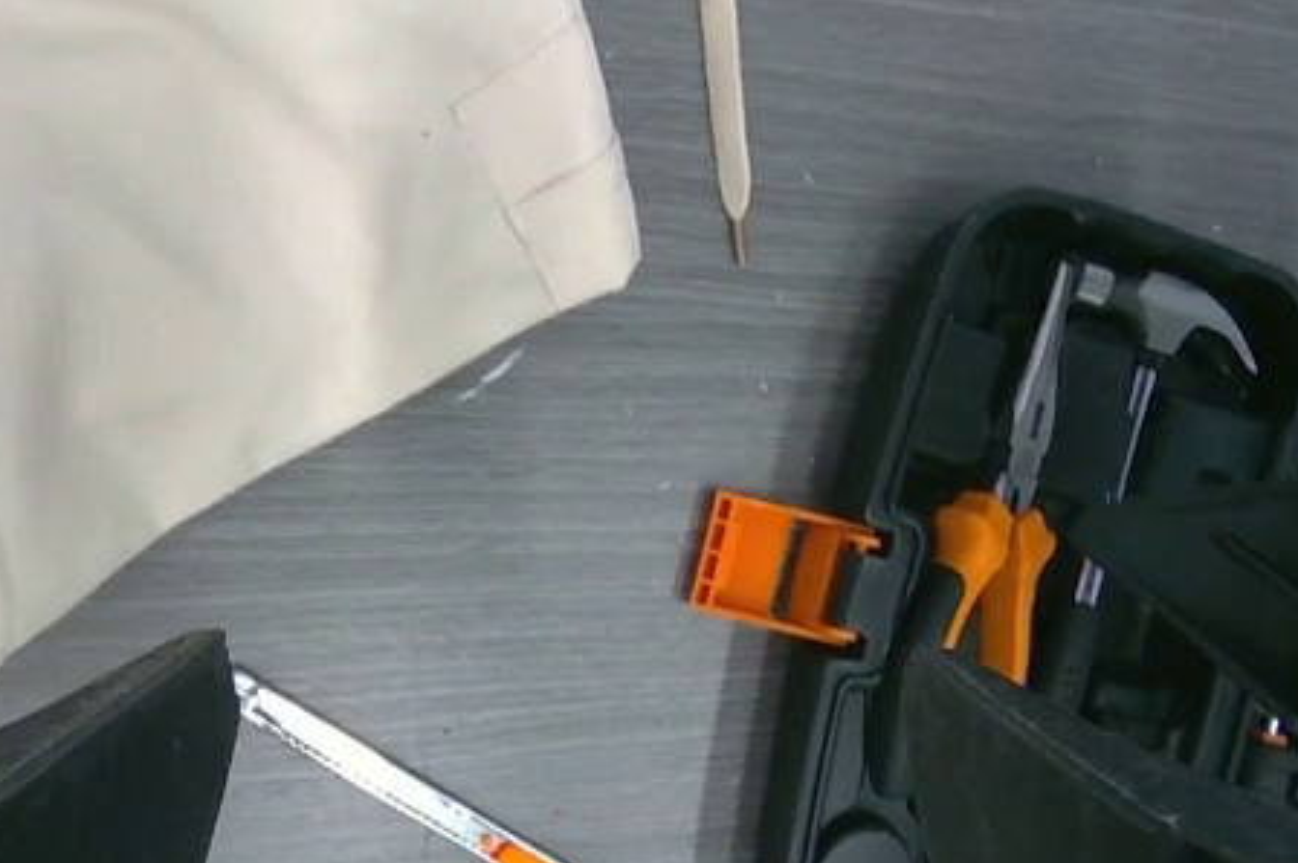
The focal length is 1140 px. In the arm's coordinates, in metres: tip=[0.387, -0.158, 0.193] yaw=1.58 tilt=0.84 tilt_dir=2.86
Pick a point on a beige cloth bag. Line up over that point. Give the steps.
Beige cloth bag: at (97, 163)
Going straight down, the gripper lands at: (380, 541)
Offset right in the image ≈ -0.068 m
Offset up in the image ≈ 0.091 m
Image right, in the arm's axes = (cos(yaw), sin(yaw)) = (cos(1.58), sin(1.58)) = (-0.009, 1.000)
Image up, in the arm's axes = (-sin(yaw), cos(yaw)) = (-1.000, -0.009)
Move = offset right * image right + offset up * image up = -0.068 * (-0.009, 1.000) + 0.091 * (-1.000, -0.009) = (-0.090, -0.069) m
Goal = tip + move = (0.387, -0.158) + (-0.090, -0.069) = (0.297, -0.227) m
Distance to move = sqrt((-0.090)^2 + (-0.069)^2) = 0.113 m
Lined up already (within 0.02 m)? 0.113 >= 0.02, so no
